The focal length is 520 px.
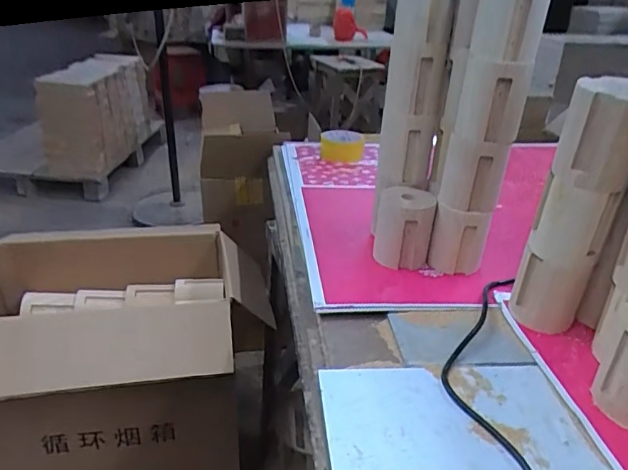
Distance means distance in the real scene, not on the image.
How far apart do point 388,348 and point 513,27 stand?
431mm

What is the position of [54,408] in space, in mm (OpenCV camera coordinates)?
(-448, 300, 907)

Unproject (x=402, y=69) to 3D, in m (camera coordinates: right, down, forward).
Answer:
(0.141, -0.262, 0.826)

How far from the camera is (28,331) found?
84.9 cm

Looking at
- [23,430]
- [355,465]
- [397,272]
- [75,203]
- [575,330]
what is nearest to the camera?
[355,465]

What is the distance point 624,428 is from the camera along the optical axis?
1.711 feet

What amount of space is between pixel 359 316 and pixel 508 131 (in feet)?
1.02

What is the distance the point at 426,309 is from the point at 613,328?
216 mm

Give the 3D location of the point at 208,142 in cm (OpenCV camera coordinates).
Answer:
(-29.6, -25.9, 146.3)

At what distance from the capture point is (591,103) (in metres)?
0.54

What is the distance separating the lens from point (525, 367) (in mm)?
603

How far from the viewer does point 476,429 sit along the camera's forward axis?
50.6 cm

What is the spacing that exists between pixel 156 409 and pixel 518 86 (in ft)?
2.58

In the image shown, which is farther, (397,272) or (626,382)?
(397,272)

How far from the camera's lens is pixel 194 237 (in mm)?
1110

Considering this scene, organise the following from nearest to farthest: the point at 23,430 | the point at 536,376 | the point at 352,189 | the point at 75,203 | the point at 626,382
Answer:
1. the point at 626,382
2. the point at 536,376
3. the point at 23,430
4. the point at 352,189
5. the point at 75,203

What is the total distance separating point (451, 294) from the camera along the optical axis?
0.71m

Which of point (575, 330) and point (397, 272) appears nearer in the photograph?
point (575, 330)

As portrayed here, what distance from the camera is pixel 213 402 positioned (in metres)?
0.94

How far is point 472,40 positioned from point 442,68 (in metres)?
0.09

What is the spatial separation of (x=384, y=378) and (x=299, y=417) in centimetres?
65.1

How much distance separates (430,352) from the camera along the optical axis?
606mm

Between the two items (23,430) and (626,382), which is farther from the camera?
(23,430)
